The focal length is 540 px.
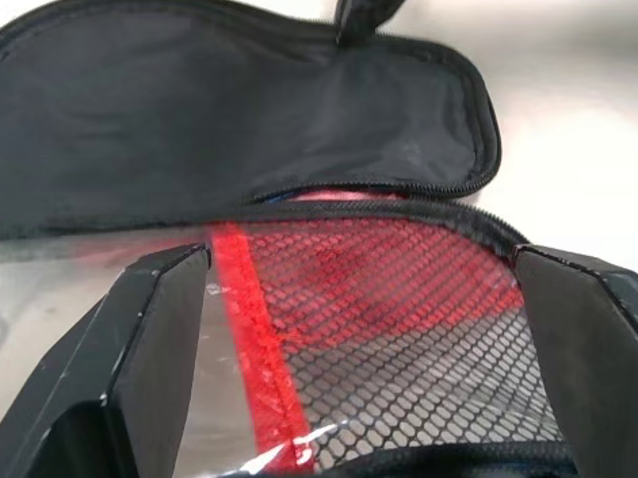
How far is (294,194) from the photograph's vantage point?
8.57 inches

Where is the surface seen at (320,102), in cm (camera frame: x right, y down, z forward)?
(0.1, -6.9, 26.7)

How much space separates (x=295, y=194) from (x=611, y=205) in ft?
0.451

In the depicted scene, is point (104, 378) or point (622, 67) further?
point (622, 67)

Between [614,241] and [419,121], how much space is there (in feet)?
0.332

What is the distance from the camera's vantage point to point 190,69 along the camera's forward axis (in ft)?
0.903

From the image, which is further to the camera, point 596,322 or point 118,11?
point 118,11

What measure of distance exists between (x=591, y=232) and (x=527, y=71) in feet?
0.360

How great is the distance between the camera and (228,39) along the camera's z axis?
0.959 ft

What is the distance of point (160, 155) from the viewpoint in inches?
9.47

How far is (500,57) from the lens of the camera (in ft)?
0.963

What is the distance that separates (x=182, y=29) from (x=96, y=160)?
0.332 ft

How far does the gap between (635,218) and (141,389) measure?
22.6 cm

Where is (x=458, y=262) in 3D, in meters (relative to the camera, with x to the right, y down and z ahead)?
(0.049, 0.008, 0.190)

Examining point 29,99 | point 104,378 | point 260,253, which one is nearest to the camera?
point 104,378

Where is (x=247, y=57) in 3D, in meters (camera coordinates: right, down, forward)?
(-0.039, -0.099, 0.286)

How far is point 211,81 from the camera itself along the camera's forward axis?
273 millimetres

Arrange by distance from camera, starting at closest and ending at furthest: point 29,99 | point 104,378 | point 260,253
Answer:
1. point 104,378
2. point 260,253
3. point 29,99

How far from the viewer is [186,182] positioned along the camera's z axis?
0.232m

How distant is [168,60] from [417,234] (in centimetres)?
16.9

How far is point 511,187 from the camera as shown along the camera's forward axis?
0.238 metres

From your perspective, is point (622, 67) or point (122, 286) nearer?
point (122, 286)

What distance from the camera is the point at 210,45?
28.8cm
